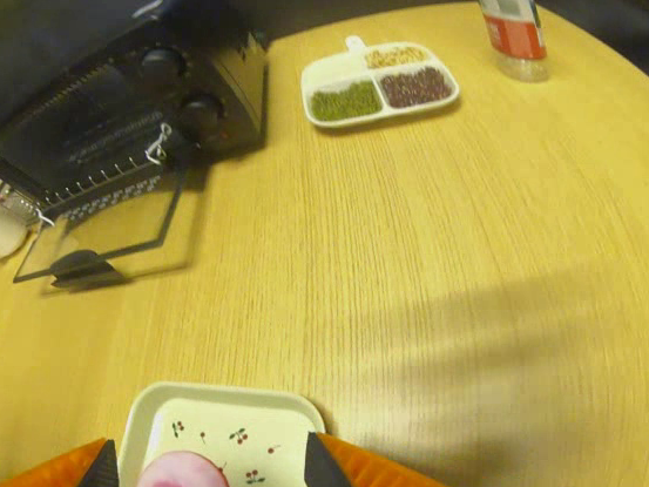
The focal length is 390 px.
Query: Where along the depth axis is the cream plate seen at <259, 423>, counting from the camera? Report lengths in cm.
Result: 22.0 cm
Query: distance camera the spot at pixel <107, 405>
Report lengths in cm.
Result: 25.6 cm
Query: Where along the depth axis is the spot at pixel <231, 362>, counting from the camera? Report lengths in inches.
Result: 10.1 in
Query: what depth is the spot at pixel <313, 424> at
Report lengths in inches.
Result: 8.2 in
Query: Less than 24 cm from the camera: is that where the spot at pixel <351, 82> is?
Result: No
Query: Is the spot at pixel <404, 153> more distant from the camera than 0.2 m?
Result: Yes
